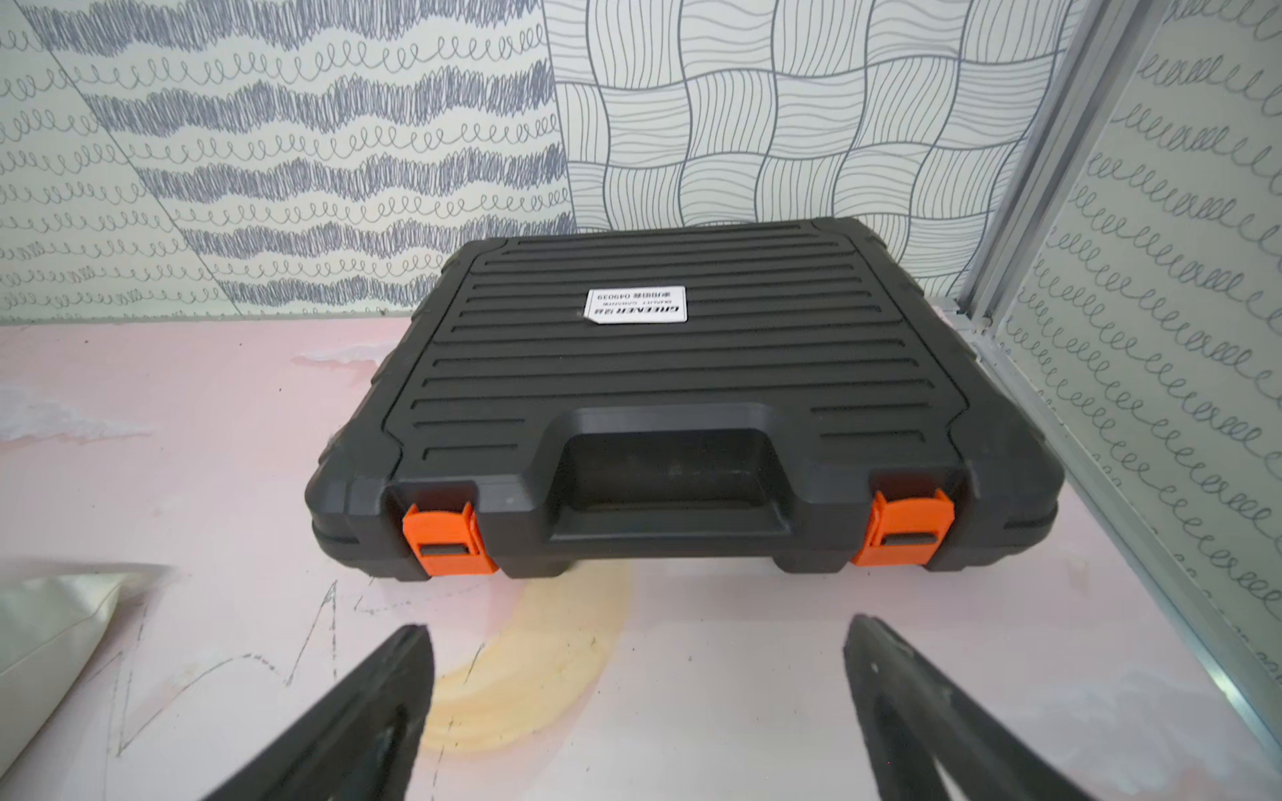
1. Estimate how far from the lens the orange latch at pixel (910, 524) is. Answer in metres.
approximately 0.206m
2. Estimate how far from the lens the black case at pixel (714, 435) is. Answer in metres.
approximately 0.238m
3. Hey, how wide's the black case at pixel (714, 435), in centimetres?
approximately 34.2cm
